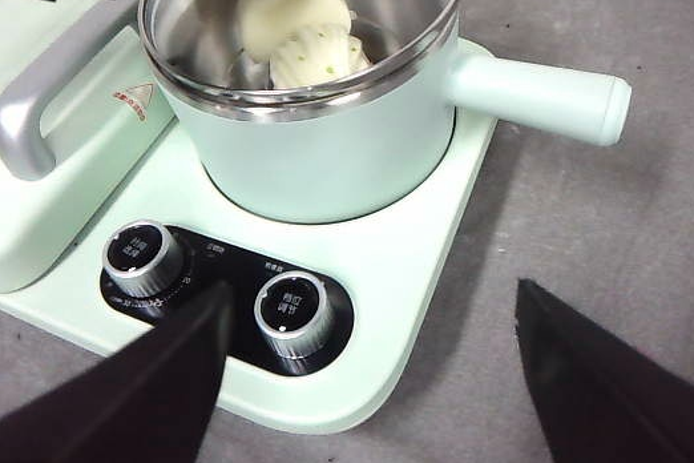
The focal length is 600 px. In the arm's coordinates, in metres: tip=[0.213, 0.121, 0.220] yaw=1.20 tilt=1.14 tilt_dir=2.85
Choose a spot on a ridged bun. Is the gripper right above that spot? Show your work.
Ridged bun: pixel (318, 57)
Where the gripper would land: below the image
Gap right in the image ≈ -0.038 m
Gap up in the image ≈ 0.177 m
Image right, in the arm's axes = (cos(yaw), sin(yaw)) = (cos(1.20), sin(1.20)) = (0.362, 0.932)
Image up, in the arm's axes = (-sin(yaw), cos(yaw)) = (-0.932, 0.362)
Move = gap right · image right + gap up · image up = -0.038 · (0.362, 0.932) + 0.177 · (-0.932, 0.362) = (-0.179, 0.029) m
Target = tip + move = (0.213, 0.121) + (-0.179, 0.029) = (0.034, 0.150) m
Length of the move = √((-0.179)² + 0.029²) = 0.181 m
Lined up (within 0.02 m)? 0.181 ≥ 0.02, so no
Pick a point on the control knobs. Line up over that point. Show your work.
Control knobs: pixel (290, 308)
Where the gripper would land: below the image
Gap right in the image ≈ -0.057 m
Gap up in the image ≈ 0.071 m
Image right, in the arm's axes = (cos(yaw), sin(yaw)) = (cos(1.20), sin(1.20)) = (0.362, 0.932)
Image up, in the arm's axes = (-sin(yaw), cos(yaw)) = (-0.932, 0.362)
Move = gap right · image right + gap up · image up = -0.057 · (0.362, 0.932) + 0.071 · (-0.932, 0.362) = (-0.087, -0.027) m
Target = tip + move = (0.213, 0.121) + (-0.087, -0.027) = (0.126, 0.094) m
Length of the move = √((-0.087)² + (-0.027)²) = 0.091 m
Lined up before moving (within 0.02 m)? 0.091 ≥ 0.02, so no
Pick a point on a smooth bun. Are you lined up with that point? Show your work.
Smooth bun: pixel (279, 8)
Where the gripper would land: below the image
Gap right in the image ≈ -0.060 m
Gap up in the image ≈ 0.218 m
Image right, in the arm's axes = (cos(yaw), sin(yaw)) = (cos(1.20), sin(1.20)) = (0.362, 0.932)
Image up, in the arm's axes = (-sin(yaw), cos(yaw)) = (-0.932, 0.362)
Move = gap right · image right + gap up · image up = -0.060 · (0.362, 0.932) + 0.218 · (-0.932, 0.362) = (-0.225, 0.023) m
Target = tip + move = (0.213, 0.121) + (-0.225, 0.023) = (-0.012, 0.144) m
Length of the move = √((-0.225)² + 0.023²) = 0.226 m
Lined up (within 0.02 m)? 0.226 ≥ 0.02, so no
